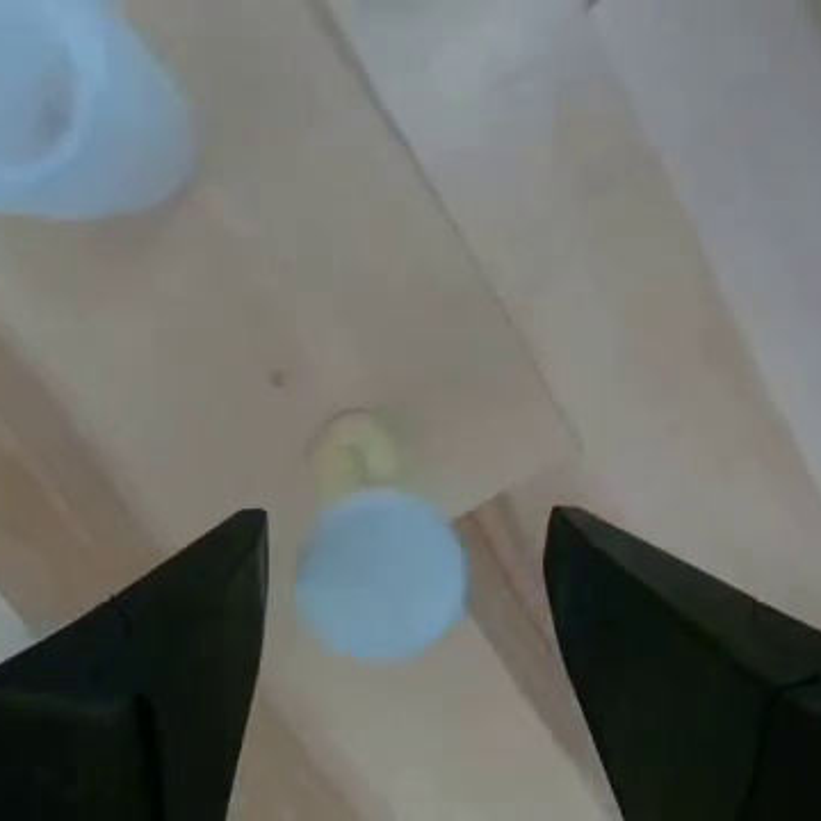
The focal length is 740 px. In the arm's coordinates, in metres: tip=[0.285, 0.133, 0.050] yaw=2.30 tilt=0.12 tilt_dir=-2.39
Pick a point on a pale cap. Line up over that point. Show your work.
Pale cap: pixel (379, 571)
Where the gripper would land: (411, 546)
Offset right in the image: about -0.005 m
Offset up in the image: about -0.004 m
Image right, in the arm's axes = (cos(yaw), sin(yaw)) = (cos(2.30), sin(2.30)) = (-0.666, 0.746)
Image up, in the arm's axes = (-sin(yaw), cos(yaw)) = (-0.746, -0.666)
Move = offset right * image right + offset up * image up = -0.005 * (-0.666, 0.746) + (-0.004) * (-0.746, -0.666) = (0.006, -0.001) m
Goal = tip + move = (0.285, 0.133) + (0.006, -0.001) = (0.291, 0.132) m
Distance to move = sqrt(0.006^2 + (-0.001)^2) = 0.006 m
Lined up before the move (within 0.02 m)? 0.006 < 0.02, so yes
